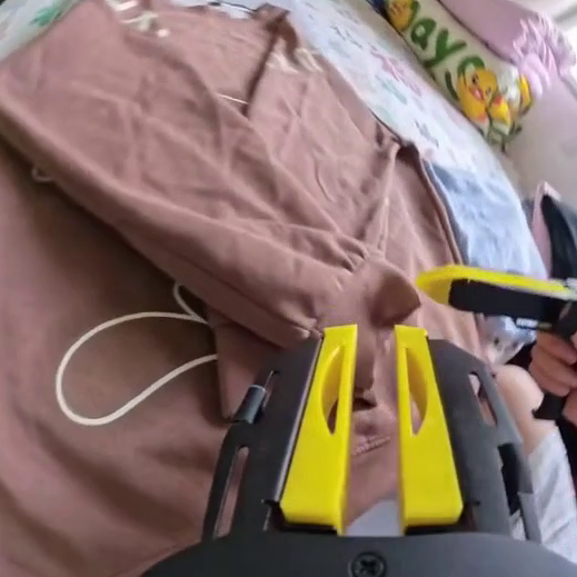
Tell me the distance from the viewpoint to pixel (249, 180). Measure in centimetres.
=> The z-distance from the camera to pixel (249, 180) is 24.4 cm.
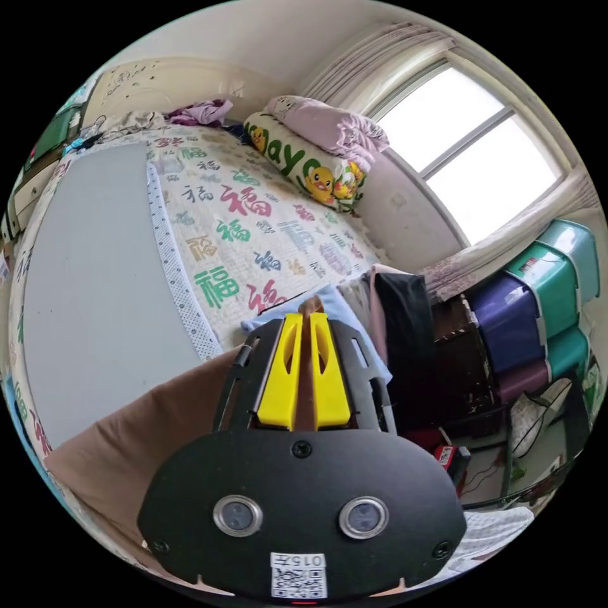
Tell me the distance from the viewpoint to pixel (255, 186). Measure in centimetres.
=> The z-distance from the camera to pixel (255, 186) is 62.7 cm.
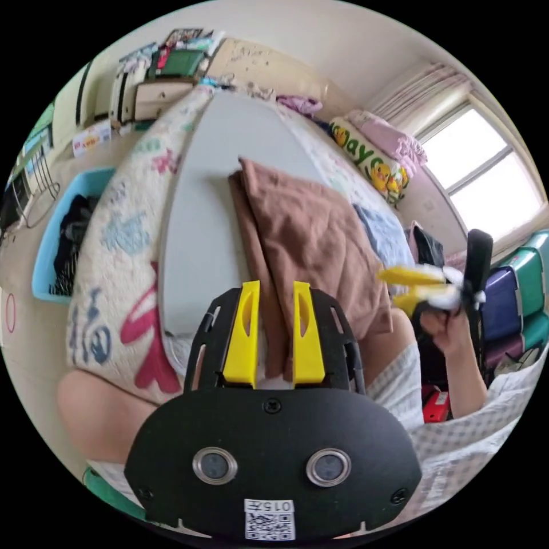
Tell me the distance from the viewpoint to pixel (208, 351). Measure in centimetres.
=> The z-distance from the camera to pixel (208, 351) is 7.0 cm.
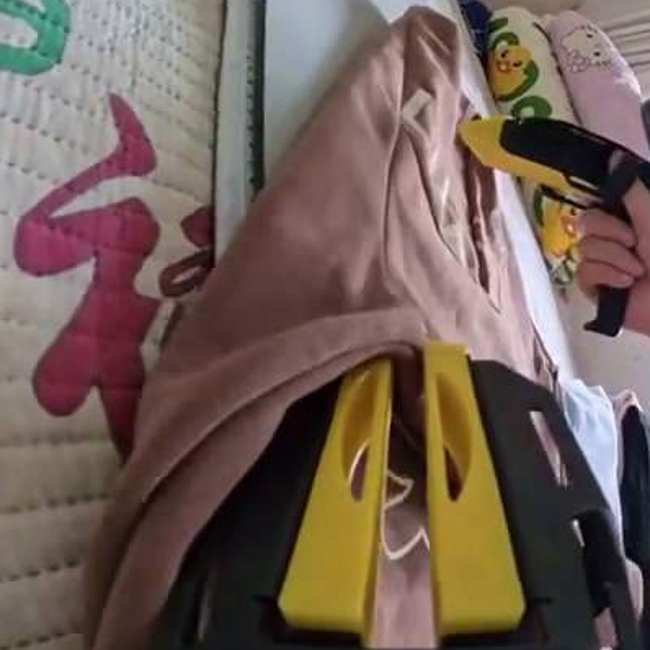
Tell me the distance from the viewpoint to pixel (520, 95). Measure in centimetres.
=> The z-distance from the camera to pixel (520, 95) is 121.6 cm.
